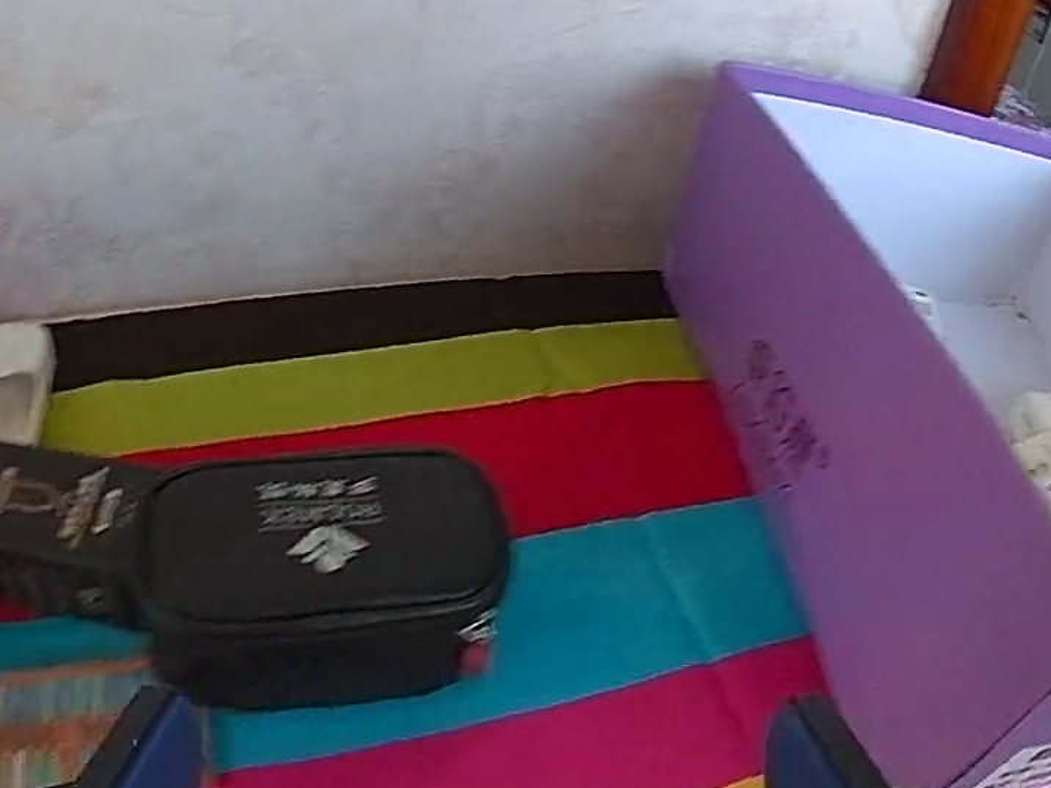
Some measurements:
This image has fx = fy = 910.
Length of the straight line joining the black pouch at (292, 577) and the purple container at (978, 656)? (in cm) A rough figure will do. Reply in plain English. The segment joining the black pouch at (292, 577) and the purple container at (978, 656) has a length of 17 cm.
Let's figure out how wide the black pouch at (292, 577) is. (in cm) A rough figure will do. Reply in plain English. Side to side, the width of the black pouch at (292, 577) is about 9 cm.
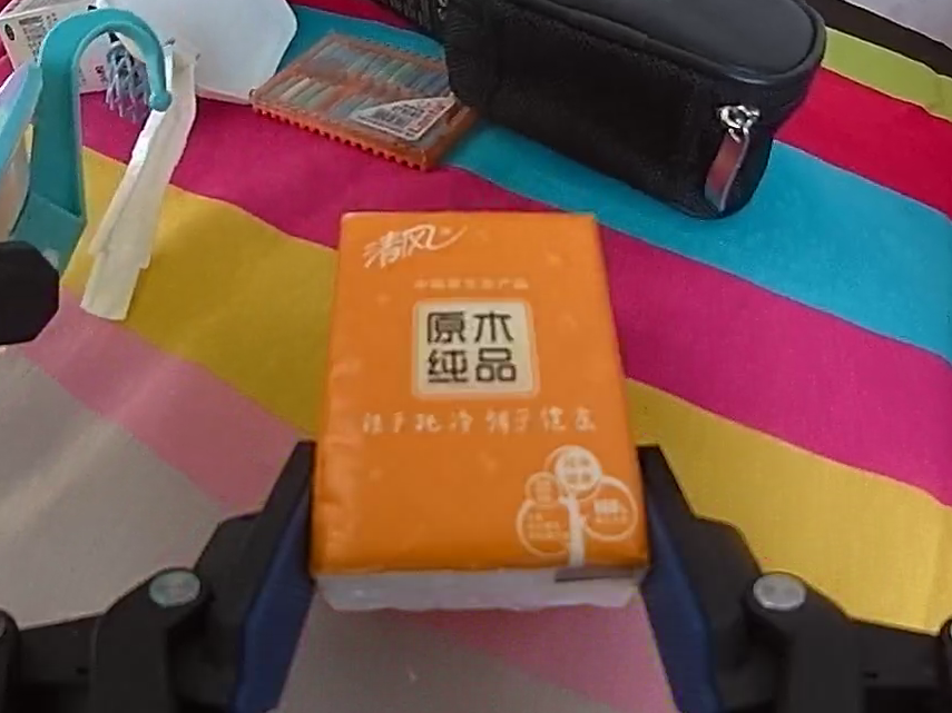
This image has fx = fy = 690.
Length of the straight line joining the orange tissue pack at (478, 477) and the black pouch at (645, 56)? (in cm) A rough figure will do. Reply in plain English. The segment joining the orange tissue pack at (478, 477) and the black pouch at (645, 56) has a length of 10 cm.
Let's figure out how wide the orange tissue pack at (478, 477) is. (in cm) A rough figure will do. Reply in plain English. Side to side, the width of the orange tissue pack at (478, 477) is about 5 cm.
